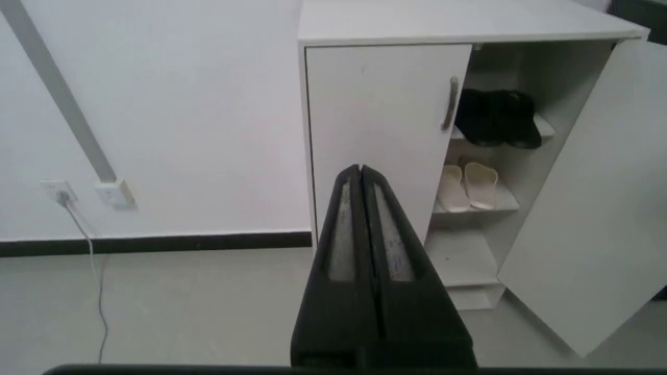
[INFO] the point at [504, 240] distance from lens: 83 centimeters
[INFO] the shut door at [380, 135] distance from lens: 54 centimeters
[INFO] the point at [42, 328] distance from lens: 91 centimeters
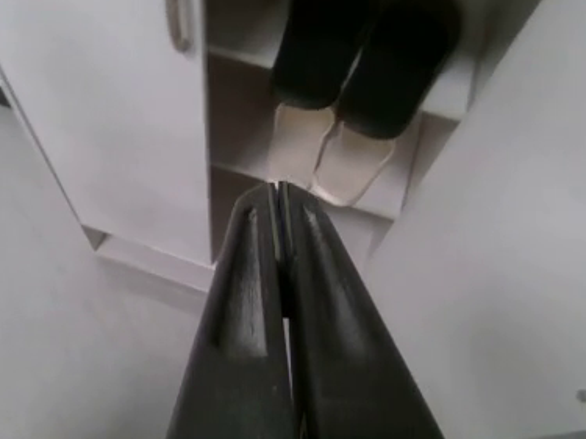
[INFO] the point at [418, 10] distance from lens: 56 centimeters
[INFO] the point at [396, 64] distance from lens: 56 centimeters
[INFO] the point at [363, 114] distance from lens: 57 centimeters
